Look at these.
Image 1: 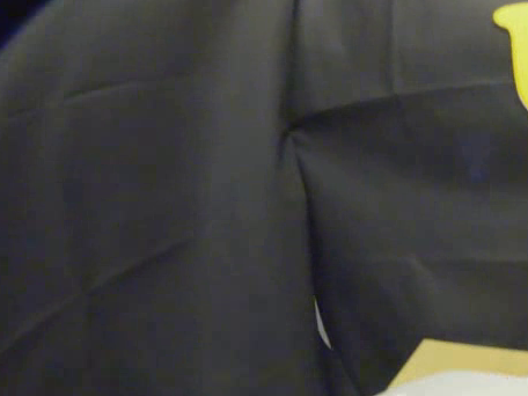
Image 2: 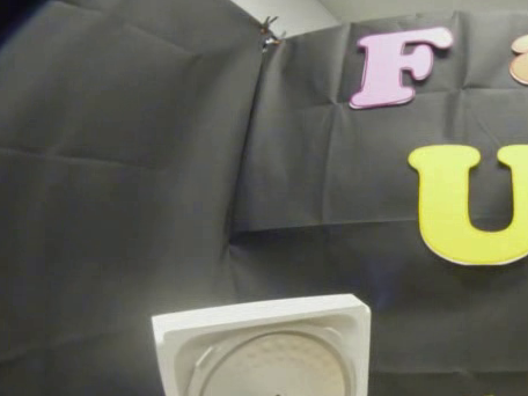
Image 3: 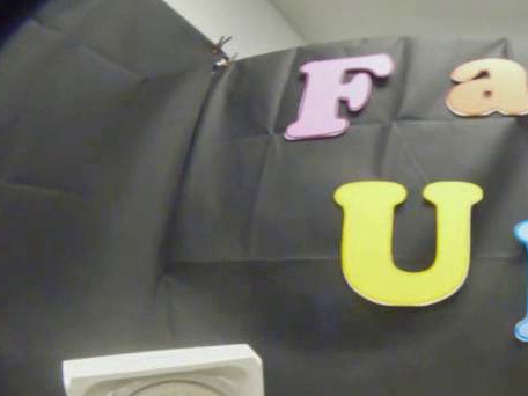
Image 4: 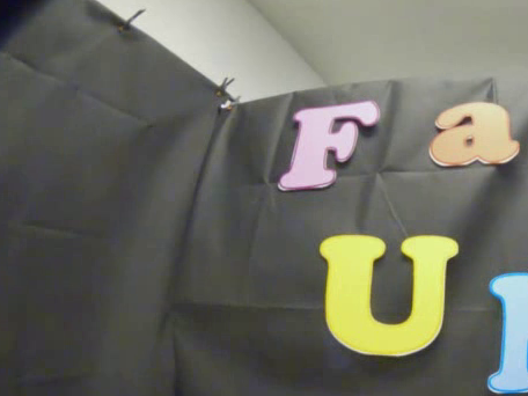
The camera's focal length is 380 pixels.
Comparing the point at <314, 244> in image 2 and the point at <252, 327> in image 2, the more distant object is the point at <314, 244> in image 2.
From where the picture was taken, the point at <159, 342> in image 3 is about 941 millimetres away.
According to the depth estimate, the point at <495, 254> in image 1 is 581 millimetres from the camera.
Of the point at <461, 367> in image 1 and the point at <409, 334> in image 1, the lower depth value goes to the point at <461, 367> in image 1.
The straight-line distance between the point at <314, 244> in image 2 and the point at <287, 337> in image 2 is 560 millimetres.
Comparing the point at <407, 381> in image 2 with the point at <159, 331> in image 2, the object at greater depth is the point at <407, 381> in image 2.
